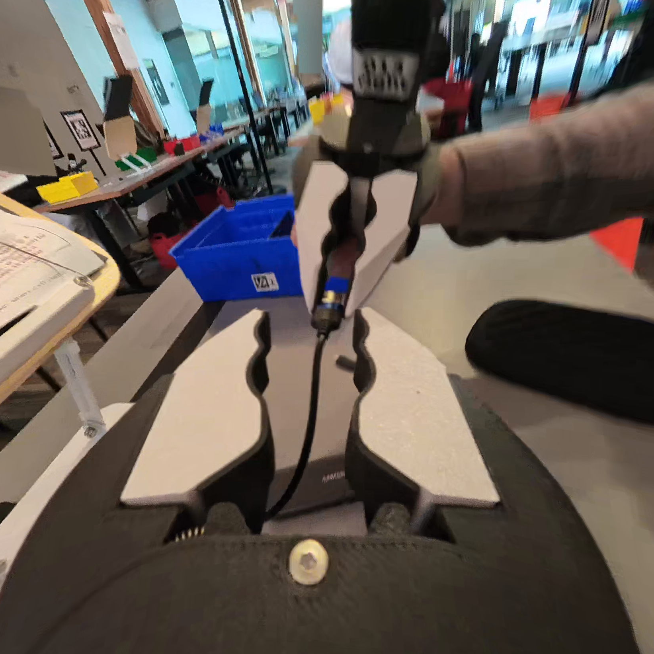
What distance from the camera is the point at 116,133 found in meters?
2.159

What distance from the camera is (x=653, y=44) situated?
6.283 feet

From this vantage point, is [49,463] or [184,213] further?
[184,213]

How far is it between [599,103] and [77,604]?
0.439m

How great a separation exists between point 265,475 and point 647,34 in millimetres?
3047

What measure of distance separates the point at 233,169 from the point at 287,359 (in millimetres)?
4419

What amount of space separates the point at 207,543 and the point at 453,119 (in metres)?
2.578

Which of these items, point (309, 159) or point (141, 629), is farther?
point (309, 159)

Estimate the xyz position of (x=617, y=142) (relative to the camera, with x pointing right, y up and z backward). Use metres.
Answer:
(0.234, 0.148, -0.280)

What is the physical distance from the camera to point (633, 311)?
0.368 metres

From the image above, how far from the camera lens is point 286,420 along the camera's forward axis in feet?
1.084

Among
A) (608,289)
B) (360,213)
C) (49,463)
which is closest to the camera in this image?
(360,213)

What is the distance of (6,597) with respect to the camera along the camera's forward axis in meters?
0.044

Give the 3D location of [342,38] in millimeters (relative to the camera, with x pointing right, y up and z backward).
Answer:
(62, 1243, -1444)

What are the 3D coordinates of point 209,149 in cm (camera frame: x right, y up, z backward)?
(-106.2, 157.6, -287.5)

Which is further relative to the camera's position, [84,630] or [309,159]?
[309,159]

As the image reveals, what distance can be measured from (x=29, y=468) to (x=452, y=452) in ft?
1.532

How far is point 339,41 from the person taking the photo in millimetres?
1456

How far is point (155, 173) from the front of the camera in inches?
86.49

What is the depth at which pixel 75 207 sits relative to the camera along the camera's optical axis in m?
2.020

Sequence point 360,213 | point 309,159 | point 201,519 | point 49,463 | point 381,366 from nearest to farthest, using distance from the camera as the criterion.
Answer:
point 201,519 → point 381,366 → point 309,159 → point 360,213 → point 49,463

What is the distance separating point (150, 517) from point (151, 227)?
121.13 inches

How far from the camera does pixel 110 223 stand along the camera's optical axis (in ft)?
8.233
